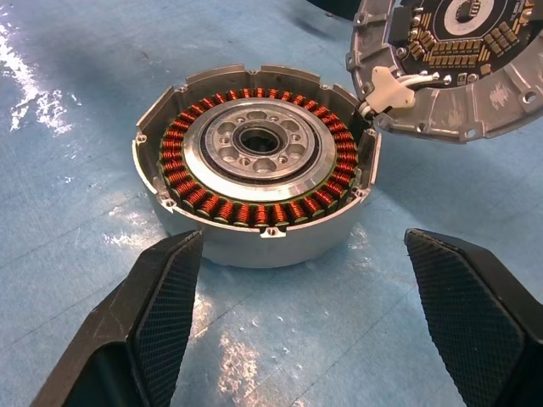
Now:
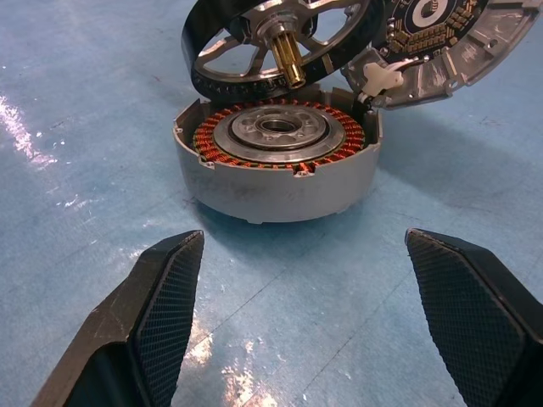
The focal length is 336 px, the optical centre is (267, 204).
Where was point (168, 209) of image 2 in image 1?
[133, 210]
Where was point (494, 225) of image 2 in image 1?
hidden
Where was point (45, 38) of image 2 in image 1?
out of view
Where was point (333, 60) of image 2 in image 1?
moved
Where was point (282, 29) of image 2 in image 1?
moved
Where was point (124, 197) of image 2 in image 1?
[86, 194]
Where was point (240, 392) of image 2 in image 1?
out of view
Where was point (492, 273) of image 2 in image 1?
on the gripper
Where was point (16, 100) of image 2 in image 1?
out of view
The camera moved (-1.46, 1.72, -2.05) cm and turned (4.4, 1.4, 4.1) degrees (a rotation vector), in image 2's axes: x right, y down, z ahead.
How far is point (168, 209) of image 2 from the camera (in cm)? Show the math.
Same point in image 1: (133, 210)
Lens distortion: small
Corrected for the turn = (133, 210) rotated by (-4.4, -1.4, -4.1) degrees = (124, 246)
Shift in x = 124 - 168 = -44 px
Pixels from centre = 124 - 267 = -143 px
Depth = (focal length * move right - pixels from centre * move ahead) / shift = (336 * (-1.46) - (-143) * (-2.05)) / (-44) = (-490.56 - 293.15) / (-44) = -783.71 / (-44) = 17.8 cm
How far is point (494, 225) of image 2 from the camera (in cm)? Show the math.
Same point in image 1: hidden, so can't triangulate
Depth: about 17.1 cm
